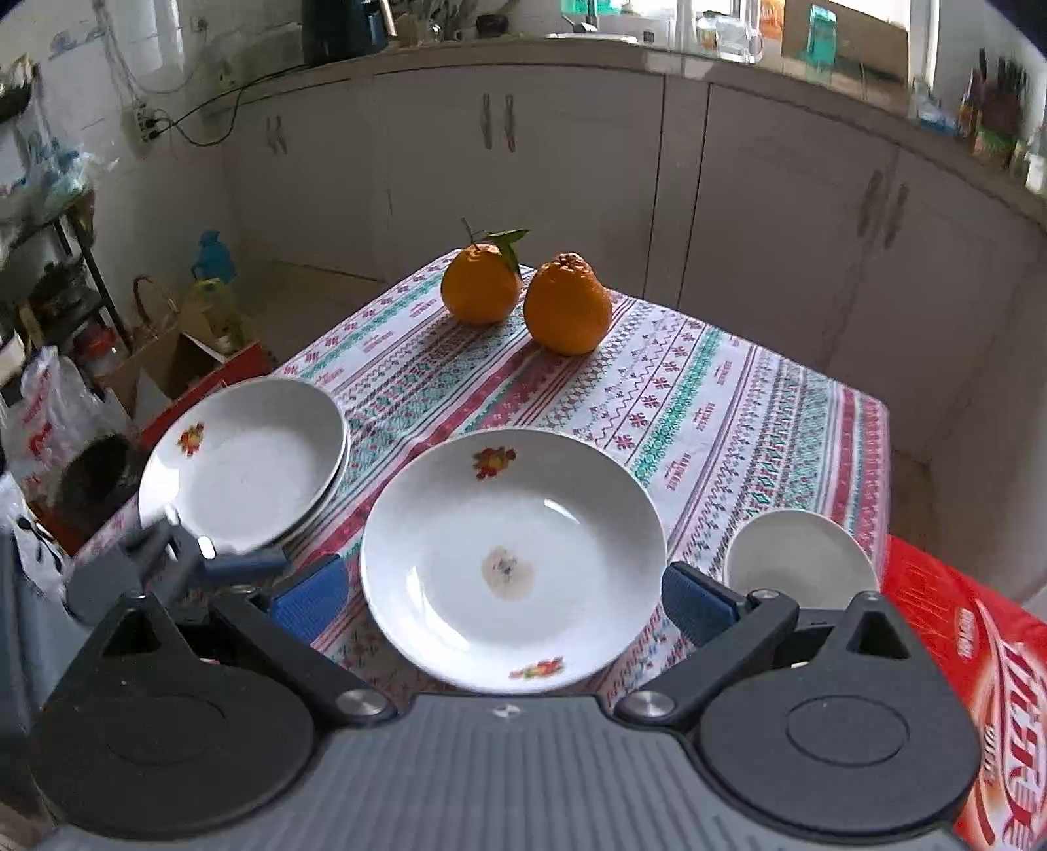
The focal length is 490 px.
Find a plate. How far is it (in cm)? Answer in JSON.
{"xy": [514, 550], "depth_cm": 31.0}
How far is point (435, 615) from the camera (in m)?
0.280
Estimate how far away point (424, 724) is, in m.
0.054
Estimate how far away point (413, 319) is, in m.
0.494
